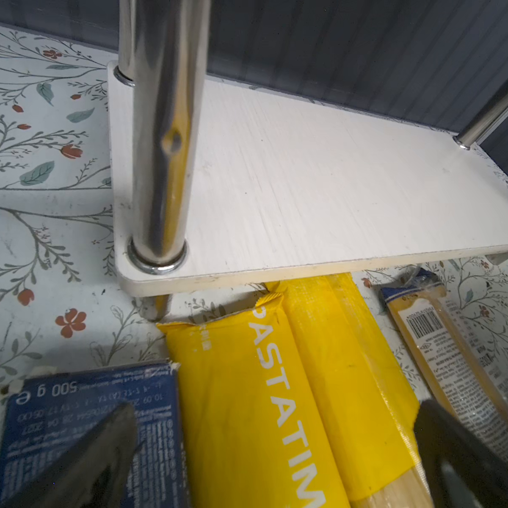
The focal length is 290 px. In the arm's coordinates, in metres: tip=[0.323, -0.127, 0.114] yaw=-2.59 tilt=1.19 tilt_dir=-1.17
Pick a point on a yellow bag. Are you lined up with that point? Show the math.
Yellow bag: at (230, 417)
Going straight down, the gripper lands at: (226, 448)
Error right in the picture ≈ 0.000 m
Error up in the picture ≈ 0.014 m
Picture right, in the arm's axes = (cos(yaw), sin(yaw)) = (cos(-2.59), sin(-2.59)) = (-0.852, -0.524)
Picture up, in the arm's axes = (-sin(yaw), cos(yaw)) = (0.524, -0.852)
Move = error right × picture right + error up × picture up = 0.000 × (-0.852, -0.524) + 0.014 × (0.524, -0.852) = (0.007, -0.012) m
Target = tip + move = (0.323, -0.127) + (0.007, -0.012) = (0.330, -0.139) m
Length of the move = √(0.007² + (-0.012)²) = 0.014 m
Lined up (within 0.02 m)? 0.014 < 0.02, so yes
